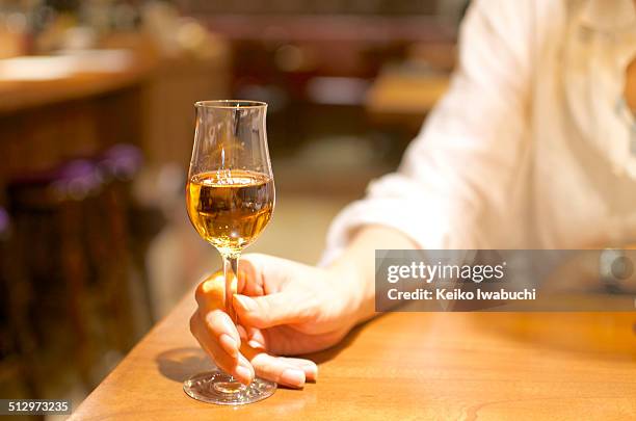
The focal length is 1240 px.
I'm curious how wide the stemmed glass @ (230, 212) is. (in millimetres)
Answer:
48 millimetres
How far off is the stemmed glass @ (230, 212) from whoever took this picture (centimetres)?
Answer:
70.6 centimetres
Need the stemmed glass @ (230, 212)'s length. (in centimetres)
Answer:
17.5 centimetres
